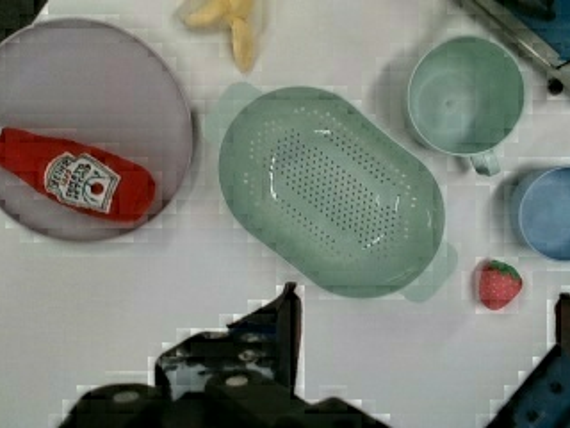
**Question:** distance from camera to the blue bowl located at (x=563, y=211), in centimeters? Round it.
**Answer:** 60 cm

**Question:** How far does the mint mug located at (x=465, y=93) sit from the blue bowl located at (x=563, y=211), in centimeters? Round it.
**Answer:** 17 cm

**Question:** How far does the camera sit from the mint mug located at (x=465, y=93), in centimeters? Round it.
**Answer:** 59 cm

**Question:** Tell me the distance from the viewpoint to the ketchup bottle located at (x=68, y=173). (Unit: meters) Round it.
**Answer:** 0.56 m

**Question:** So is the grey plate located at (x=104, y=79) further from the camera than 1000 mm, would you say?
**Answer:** no

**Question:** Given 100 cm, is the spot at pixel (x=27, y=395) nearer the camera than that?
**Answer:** yes

